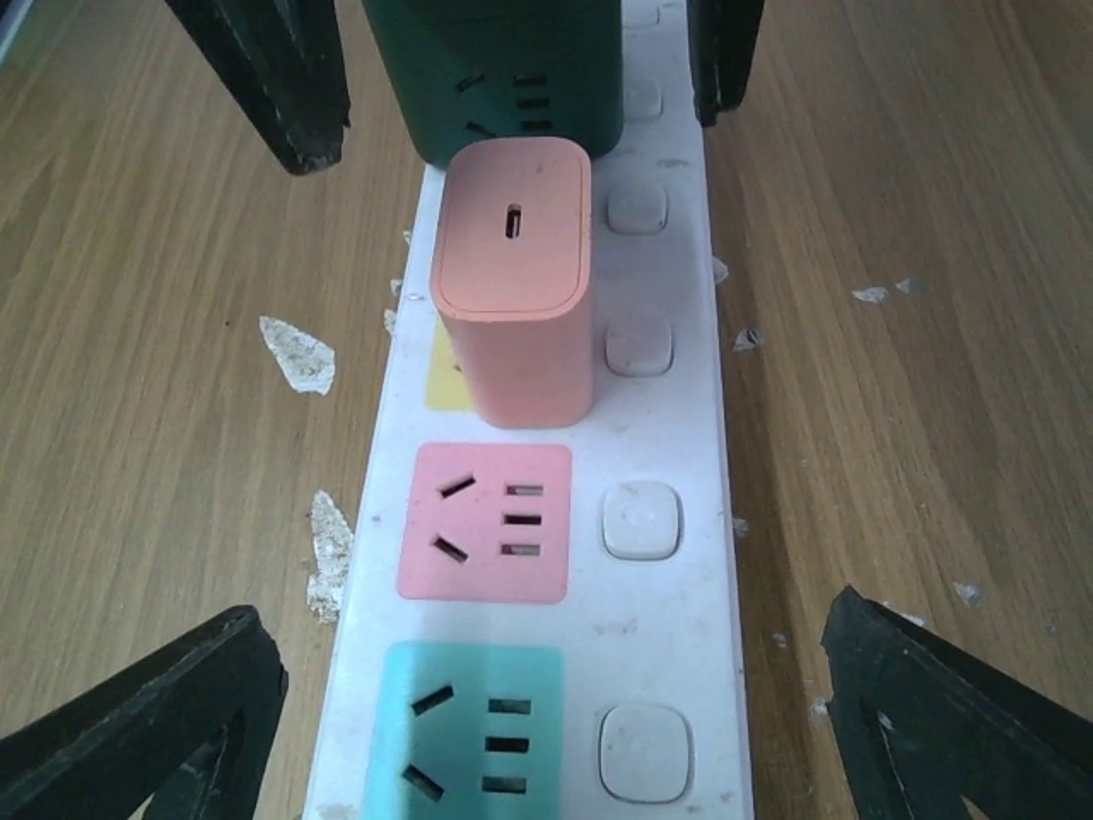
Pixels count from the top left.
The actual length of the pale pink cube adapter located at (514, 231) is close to 6 cm.
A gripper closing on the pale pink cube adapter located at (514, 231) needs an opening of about 3 cm.
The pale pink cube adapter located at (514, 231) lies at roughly 12 cm from the camera.
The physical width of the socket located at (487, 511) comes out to 3 cm.
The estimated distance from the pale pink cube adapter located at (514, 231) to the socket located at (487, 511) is 6 cm.
